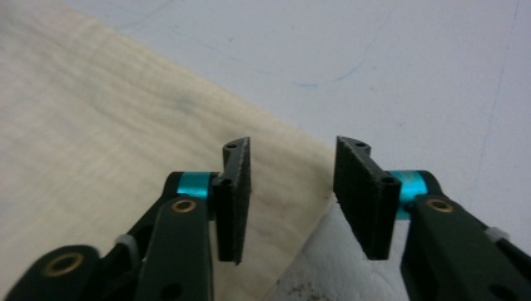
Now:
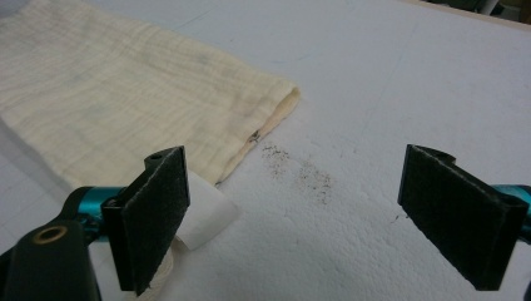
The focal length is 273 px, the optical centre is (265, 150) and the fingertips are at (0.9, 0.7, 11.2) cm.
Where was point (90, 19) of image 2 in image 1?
[5, 14]
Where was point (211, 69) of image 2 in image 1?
[198, 125]
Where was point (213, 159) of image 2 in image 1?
out of view
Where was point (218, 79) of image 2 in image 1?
[212, 147]
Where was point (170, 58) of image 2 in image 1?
[131, 98]
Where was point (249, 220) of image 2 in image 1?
out of view
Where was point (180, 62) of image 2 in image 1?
[147, 106]
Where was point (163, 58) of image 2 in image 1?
[118, 97]
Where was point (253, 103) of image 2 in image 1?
[275, 207]
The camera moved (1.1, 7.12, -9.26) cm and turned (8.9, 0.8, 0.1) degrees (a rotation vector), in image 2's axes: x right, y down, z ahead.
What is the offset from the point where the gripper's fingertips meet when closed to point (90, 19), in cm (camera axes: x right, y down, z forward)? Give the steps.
Match in image 1: (5, 14)
Lens distortion: small
With the camera's turn undone = (5, 14) rotated by (-8.9, -0.8, -0.1) degrees = (14, 63)
Shift in x = 14 - 90 = -76 px
Pixels from centre = 14 - 265 = -251 px
Depth = (focal length * move right - pixels from centre * move ahead) / shift = (273 * 1.1 - (-251) * (-9.26)) / (-76) = (300.3 - 2324.26) / (-76) = -2023.96 / (-76) = 26.6 cm
Right of the camera ≈ -17.2 cm
Down from the camera ≈ -12.9 cm
Offset = (right, down, depth) - fingertips = (-17.2, -12.9, 26.6) - (0.9, 0.7, 11.2) = (-18.1, -13.6, 15.4) cm
Between the fingers? no
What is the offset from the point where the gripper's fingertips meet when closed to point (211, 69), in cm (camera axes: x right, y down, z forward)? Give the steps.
Match in image 1: (198, 125)
Lens distortion: small
With the camera's turn undone = (198, 125) rotated by (-8.9, -0.8, -0.1) degrees = (194, 168)
Shift in y = 168 - 69 = 99 px
Pixels from centre = 168 - 150 = 18 px
Depth = (focal length * move down - pixels from centre * move ahead) / shift = (273 * 7.12 - 18 * (-9.26)) / 99 = (1943.76 - (-166.68)) / 99 = 2110.44 / 99 = 21.3 cm
Right of the camera = (x - centre x) * depth / focal length = (211 - 265) * 21.3 / 273 = -4.2 cm
Down from the camera = (y - centre y) * depth / focal length = (69 - 150) * 21.3 / 273 = -6.3 cm
Offset = (right, down, depth) - fingertips = (-4.2, -6.3, 21.3) - (0.9, 0.7, 11.2) = (-5.1, -7.0, 10.1) cm
Between the fingers? no
